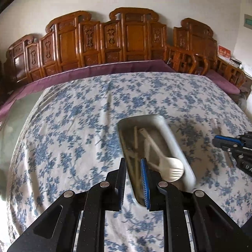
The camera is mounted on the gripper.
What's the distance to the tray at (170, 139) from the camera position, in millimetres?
268 millimetres
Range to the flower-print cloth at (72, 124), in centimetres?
36.0 centimetres
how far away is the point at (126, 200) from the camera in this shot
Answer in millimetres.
210 millimetres
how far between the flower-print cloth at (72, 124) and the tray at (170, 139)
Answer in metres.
0.297 metres
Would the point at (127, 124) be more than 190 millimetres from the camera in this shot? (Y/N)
Y
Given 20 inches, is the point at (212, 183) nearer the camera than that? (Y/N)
Y
